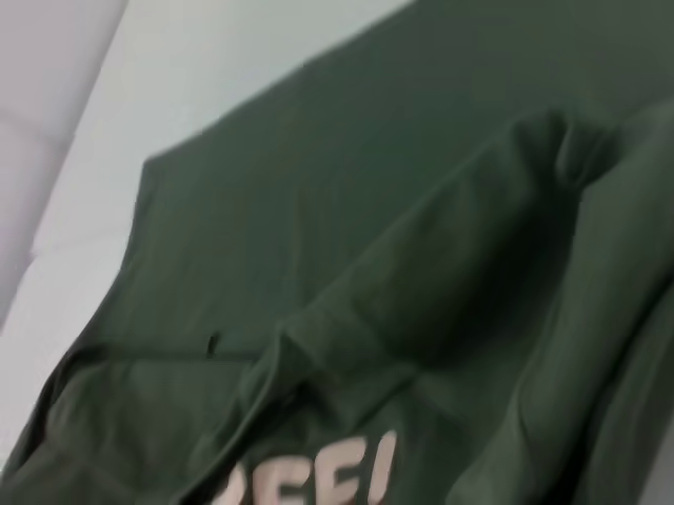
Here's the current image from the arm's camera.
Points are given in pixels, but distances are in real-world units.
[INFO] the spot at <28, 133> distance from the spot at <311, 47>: 50 cm
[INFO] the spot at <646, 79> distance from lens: 30 cm
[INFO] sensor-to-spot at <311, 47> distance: 54 cm
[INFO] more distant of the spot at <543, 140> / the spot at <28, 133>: The spot at <28, 133>
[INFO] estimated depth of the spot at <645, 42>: 31 cm
